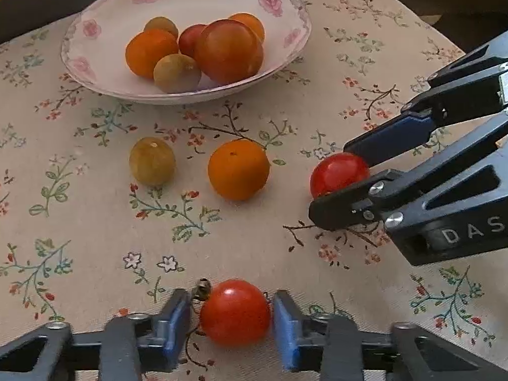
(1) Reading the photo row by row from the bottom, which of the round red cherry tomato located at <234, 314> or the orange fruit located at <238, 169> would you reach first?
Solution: the round red cherry tomato
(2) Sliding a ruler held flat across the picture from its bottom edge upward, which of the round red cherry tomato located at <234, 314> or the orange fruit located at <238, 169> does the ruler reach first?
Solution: the round red cherry tomato
